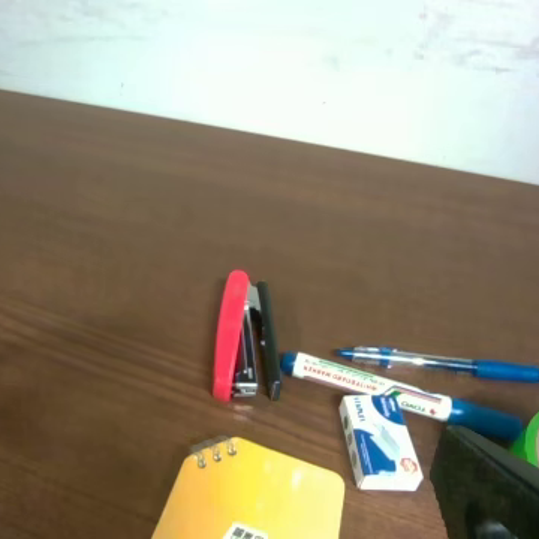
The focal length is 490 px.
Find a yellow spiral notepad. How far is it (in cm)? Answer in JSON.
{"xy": [252, 502], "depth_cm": 23.1}
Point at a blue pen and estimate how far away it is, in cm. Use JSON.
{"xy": [448, 364], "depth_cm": 31.6}
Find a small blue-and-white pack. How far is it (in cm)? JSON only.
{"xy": [379, 439], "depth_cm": 25.8}
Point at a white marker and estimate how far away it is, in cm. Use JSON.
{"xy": [343, 376], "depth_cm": 29.5}
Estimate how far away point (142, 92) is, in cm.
63.8
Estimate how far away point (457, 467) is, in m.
0.086
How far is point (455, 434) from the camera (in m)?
0.088
